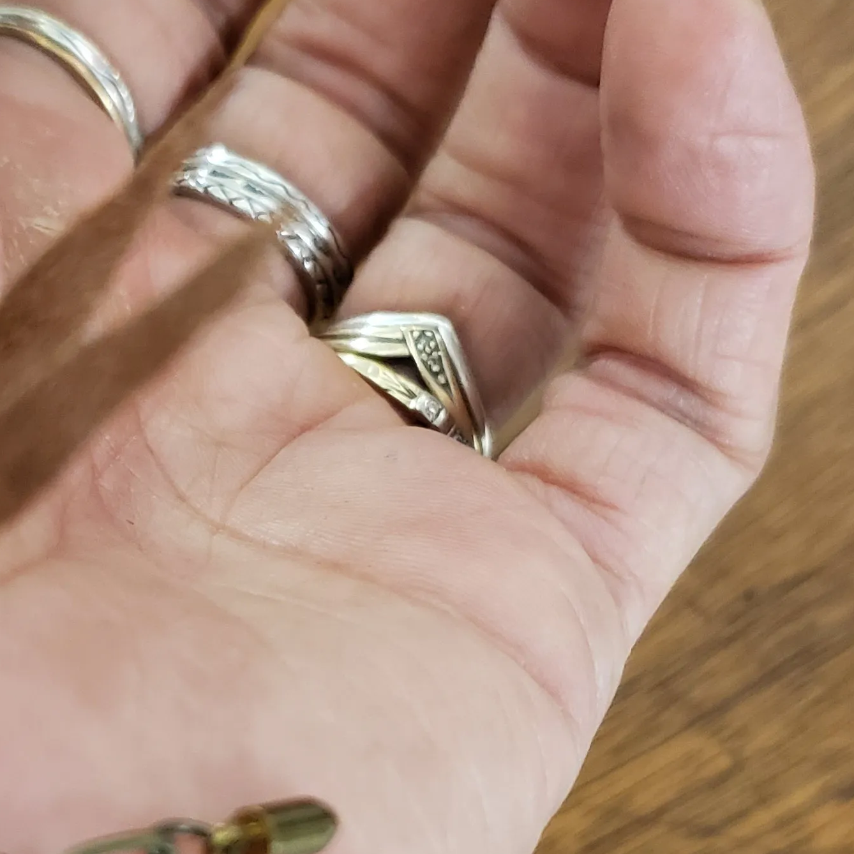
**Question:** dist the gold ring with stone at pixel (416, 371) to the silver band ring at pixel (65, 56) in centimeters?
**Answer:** 5.1 cm

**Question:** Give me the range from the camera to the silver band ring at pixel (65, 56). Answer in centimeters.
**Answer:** 28.4 cm

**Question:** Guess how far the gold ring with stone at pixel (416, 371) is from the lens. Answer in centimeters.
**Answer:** 27.5 cm

